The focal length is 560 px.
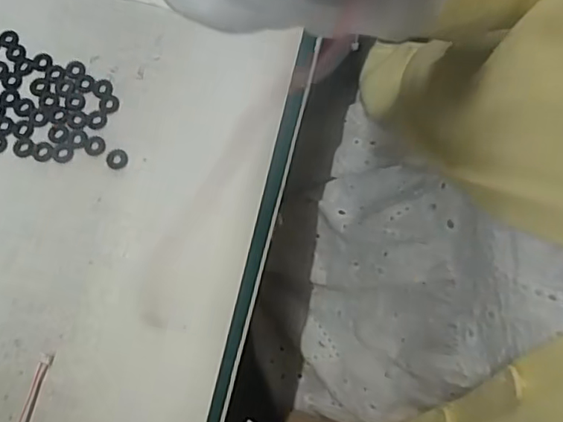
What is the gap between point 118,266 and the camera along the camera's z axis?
256mm

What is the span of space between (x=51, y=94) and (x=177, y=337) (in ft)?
0.460

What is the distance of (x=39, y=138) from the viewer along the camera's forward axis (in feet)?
0.884

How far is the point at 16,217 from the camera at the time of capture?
259 millimetres

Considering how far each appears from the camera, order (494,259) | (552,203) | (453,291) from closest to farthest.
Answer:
(552,203) < (494,259) < (453,291)

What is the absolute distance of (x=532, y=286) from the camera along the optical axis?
24.4 cm

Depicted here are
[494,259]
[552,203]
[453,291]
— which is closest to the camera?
[552,203]

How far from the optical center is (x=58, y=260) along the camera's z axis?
255 millimetres

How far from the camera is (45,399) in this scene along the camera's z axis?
0.784ft

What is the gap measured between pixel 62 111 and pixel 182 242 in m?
0.095

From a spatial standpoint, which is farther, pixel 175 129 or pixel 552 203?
pixel 175 129

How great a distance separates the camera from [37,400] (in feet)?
0.783

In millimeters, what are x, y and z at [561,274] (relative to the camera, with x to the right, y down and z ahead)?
(105, 23, 235)

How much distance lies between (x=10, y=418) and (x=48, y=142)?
128 mm

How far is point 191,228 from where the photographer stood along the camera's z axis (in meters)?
0.262

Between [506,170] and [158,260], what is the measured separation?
0.156m

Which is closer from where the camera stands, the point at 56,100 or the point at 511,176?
the point at 511,176

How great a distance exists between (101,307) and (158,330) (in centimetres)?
2.8

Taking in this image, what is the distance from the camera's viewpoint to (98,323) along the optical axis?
249 mm

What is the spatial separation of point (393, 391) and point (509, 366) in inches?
4.59

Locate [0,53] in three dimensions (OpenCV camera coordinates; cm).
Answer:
(-15.2, -8.5, 27.8)

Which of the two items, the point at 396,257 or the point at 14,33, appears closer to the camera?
the point at 14,33

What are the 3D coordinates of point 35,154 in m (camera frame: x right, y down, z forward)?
(-0.125, -0.028, 0.267)
